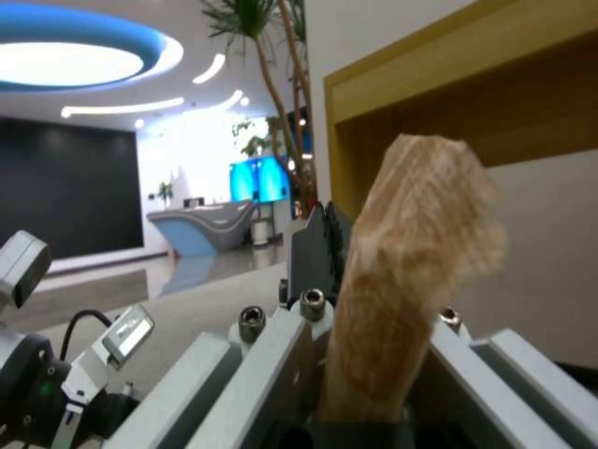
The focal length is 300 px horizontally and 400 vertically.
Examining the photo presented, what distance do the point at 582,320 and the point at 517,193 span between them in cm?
34.0

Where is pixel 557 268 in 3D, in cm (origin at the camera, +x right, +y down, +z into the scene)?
(82.2, 10.5, 96.0)

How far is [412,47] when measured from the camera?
646 mm

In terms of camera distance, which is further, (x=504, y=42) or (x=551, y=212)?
(x=551, y=212)

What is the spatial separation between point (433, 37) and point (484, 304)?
81.9 cm

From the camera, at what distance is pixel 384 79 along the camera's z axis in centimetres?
69.5

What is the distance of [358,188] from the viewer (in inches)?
32.54

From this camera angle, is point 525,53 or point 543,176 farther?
point 543,176

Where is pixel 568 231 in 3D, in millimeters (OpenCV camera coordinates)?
(836, 15, 936)

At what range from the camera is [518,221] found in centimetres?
102.5

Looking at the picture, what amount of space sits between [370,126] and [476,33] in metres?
0.350

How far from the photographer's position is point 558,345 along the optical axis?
0.967 metres

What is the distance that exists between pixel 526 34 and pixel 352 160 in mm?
404

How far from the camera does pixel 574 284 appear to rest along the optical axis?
0.933 metres

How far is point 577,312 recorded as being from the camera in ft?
3.052

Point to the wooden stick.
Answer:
(399, 274)

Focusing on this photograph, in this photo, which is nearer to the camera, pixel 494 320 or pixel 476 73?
pixel 476 73

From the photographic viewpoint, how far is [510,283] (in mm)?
1051
